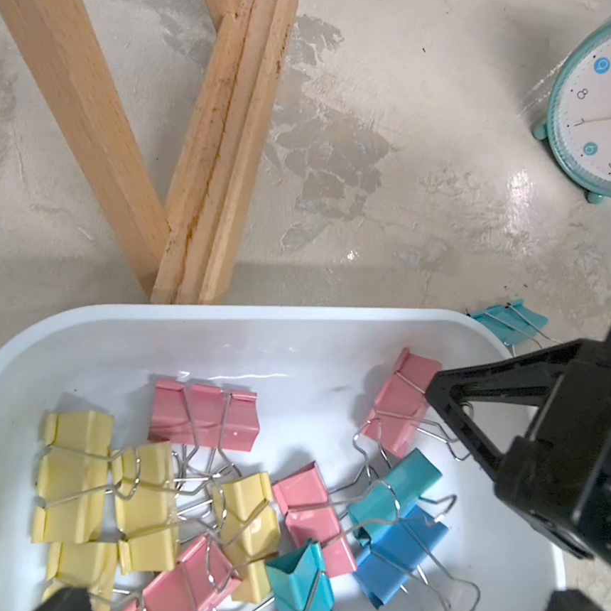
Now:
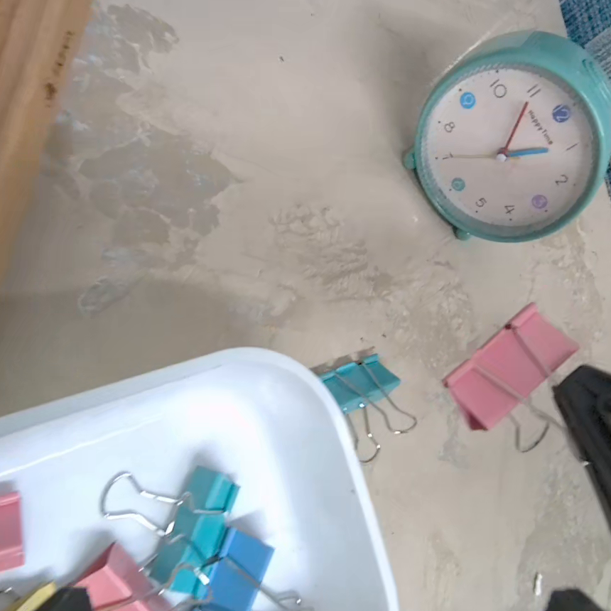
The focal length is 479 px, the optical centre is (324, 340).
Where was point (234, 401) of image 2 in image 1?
hidden
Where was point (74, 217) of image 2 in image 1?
[276, 176]
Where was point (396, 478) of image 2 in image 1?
hidden
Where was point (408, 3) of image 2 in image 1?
out of view
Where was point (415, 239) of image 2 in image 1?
[548, 203]
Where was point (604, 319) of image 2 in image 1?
out of view
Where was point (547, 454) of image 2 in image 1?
out of view
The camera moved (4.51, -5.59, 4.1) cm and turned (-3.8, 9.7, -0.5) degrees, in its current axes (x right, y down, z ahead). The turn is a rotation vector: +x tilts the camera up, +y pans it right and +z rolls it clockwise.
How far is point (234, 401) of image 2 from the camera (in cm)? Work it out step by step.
Match in image 1: hidden, so can't triangulate
Estimated depth ≈ 25.2 cm
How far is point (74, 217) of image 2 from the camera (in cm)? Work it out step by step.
Match in image 1: (276, 176)
Lens distortion: small, but non-square pixels can throw off triangulation
Estimated depth ≈ 23.1 cm
